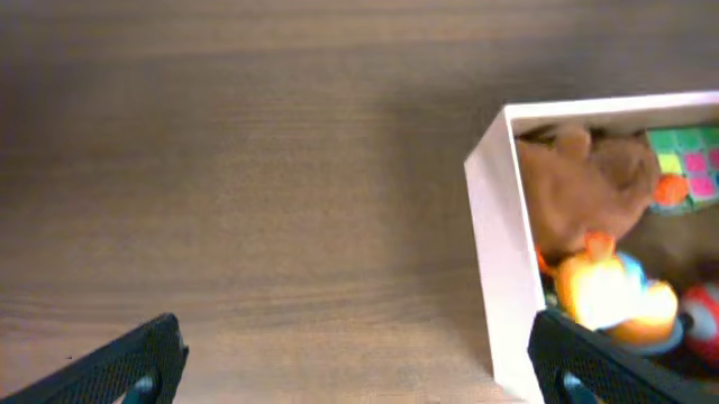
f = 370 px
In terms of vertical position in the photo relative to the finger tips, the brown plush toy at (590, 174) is further up.
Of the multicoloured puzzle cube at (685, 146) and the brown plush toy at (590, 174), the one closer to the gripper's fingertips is the brown plush toy.
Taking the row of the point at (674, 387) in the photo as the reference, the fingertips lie above it.
